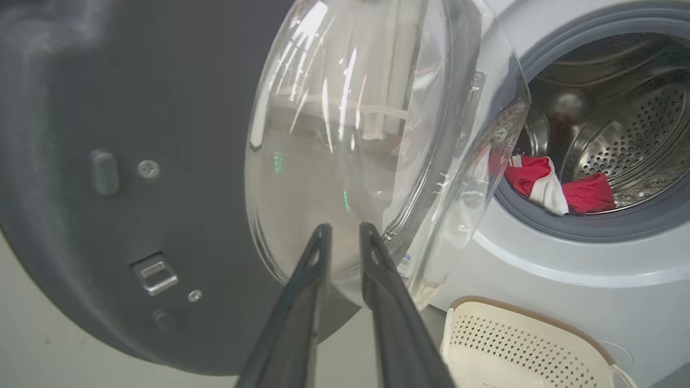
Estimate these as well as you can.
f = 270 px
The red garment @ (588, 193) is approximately 0.073 metres in width.
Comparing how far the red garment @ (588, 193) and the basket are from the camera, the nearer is the red garment.
